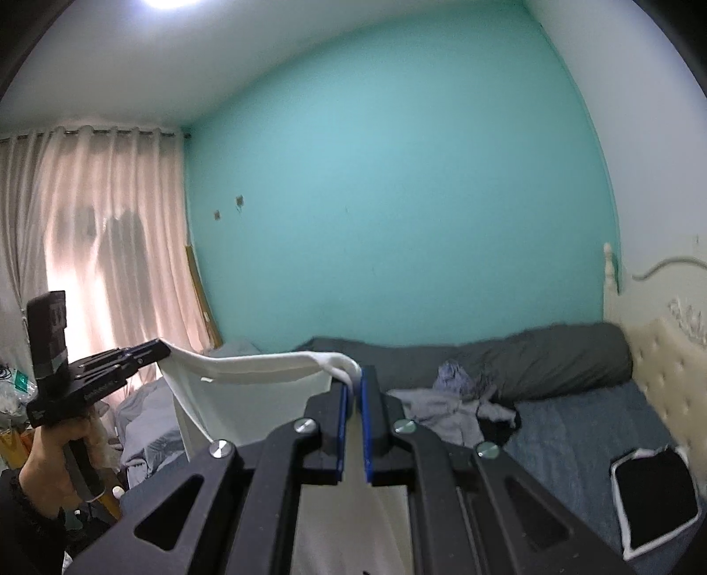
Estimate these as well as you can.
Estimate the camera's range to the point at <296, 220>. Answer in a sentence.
The z-distance from the camera to the point at <296, 220> is 60.9 in.
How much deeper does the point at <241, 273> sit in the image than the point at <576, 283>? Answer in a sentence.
The distance from the camera to the point at <241, 273> exceeds that to the point at <576, 283> by 32.8 in.
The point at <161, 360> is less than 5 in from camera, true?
no
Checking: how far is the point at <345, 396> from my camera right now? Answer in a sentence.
Seen from the camera, the point at <345, 396> lies at a depth of 4.3 in.
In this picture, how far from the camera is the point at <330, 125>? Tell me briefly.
The point at <330, 125> sits 51.2 in from the camera.
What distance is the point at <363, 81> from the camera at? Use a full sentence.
The camera's distance to the point at <363, 81> comes out to 45.1 in.
